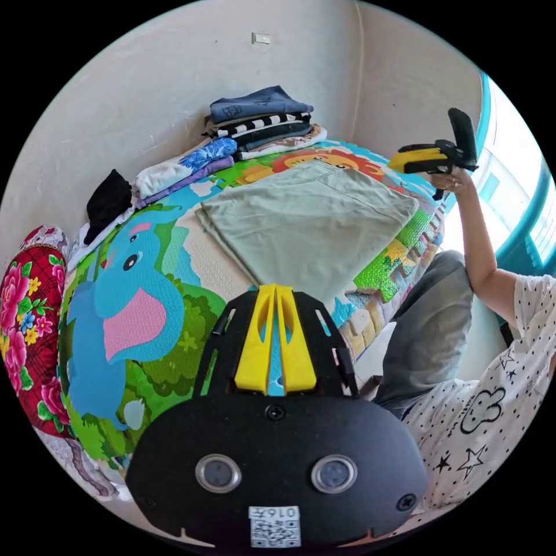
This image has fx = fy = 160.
measured depth of the spot at 288,188 = 0.458 m
the spot at 236,223 → the spot at 366,335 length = 0.390 m
line length the spot at 288,188 to the spot at 227,386 = 0.524 m
direct distance the spot at 392,256–the spot at 272,156 = 0.754 m
the spot at 366,335 range from camera = 0.289 m
the spot at 392,256 depth estimate = 0.326 m
camera-to-spot at 227,386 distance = 0.057 m
depth of the spot at 272,156 = 0.690 m
